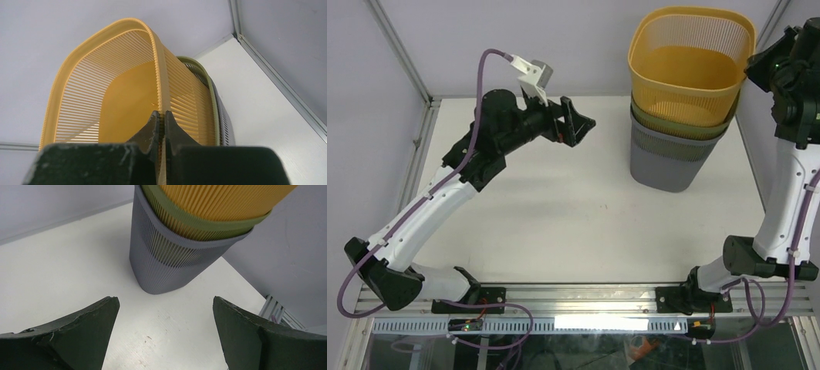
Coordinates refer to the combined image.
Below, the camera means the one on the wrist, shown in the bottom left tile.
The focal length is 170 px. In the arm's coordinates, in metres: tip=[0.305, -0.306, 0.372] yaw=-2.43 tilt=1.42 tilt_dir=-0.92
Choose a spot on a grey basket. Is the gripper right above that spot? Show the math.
Grey basket: at (170, 262)
Going straight down, the gripper lands at: (118, 357)
Gap right in the picture ≈ 0.061 m
Gap up in the picture ≈ 0.168 m
Picture right, in the arm's axes = (cos(yaw), sin(yaw)) = (cos(-2.43), sin(-2.43)) = (-0.757, -0.653)
Picture up, in the arm's axes = (-sin(yaw), cos(yaw)) = (0.653, -0.757)
Move = gap right × picture right + gap up × picture up = 0.061 × (-0.757, -0.653) + 0.168 × (0.653, -0.757) = (0.064, -0.167) m
Goal = tip + move = (0.305, -0.306) + (0.064, -0.167) = (0.369, -0.473) m
Length of the move = √(0.064² + (-0.167)²) = 0.179 m
Lined up (within 0.02 m)? 0.179 ≥ 0.02, so no
